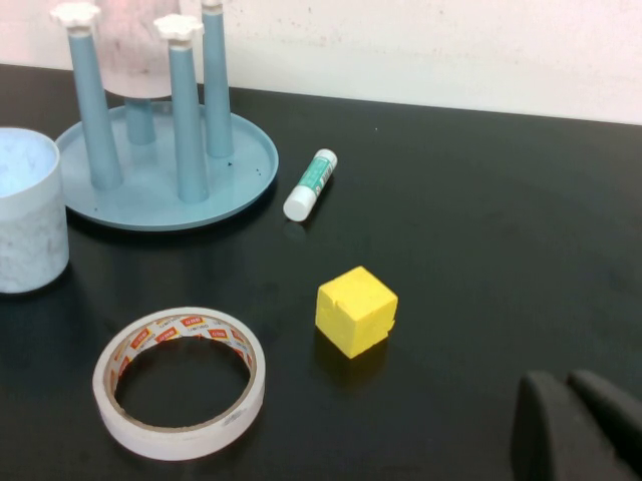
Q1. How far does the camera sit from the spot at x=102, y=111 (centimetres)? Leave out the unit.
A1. 48.9

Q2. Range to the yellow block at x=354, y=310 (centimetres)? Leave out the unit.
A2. 38.9

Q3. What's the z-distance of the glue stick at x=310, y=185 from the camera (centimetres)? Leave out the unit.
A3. 53.8

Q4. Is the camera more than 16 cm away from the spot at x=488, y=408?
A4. yes

